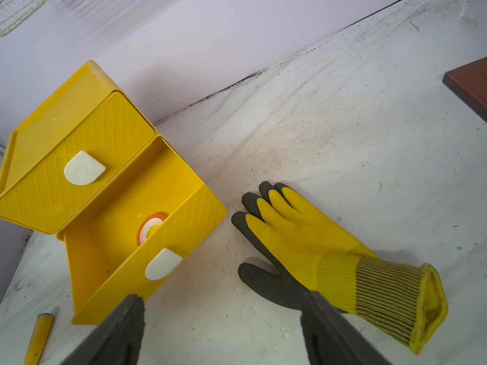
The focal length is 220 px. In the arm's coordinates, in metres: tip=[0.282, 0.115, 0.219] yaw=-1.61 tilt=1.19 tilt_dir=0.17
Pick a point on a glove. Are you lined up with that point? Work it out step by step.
Glove: at (395, 294)
Going straight down, the gripper lands at: (308, 343)
Offset right in the picture ≈ 0.087 m
Offset up in the picture ≈ 0.027 m
Picture right, in the arm's axes = (cos(yaw), sin(yaw)) = (cos(-1.61), sin(-1.61)) = (-0.039, -0.999)
Picture up, in the arm's axes = (-sin(yaw), cos(yaw)) = (0.999, -0.039)
Move = offset right × picture right + offset up × picture up = 0.087 × (-0.039, -0.999) + 0.027 × (0.999, -0.039) = (0.024, -0.088) m
New position = tip + move = (0.282, 0.115) + (0.024, -0.088) = (0.306, 0.027) m
Length of the move = √(0.024² + (-0.088)²) = 0.091 m
Lined up (within 0.02 m)? 0.091 ≥ 0.02, so no
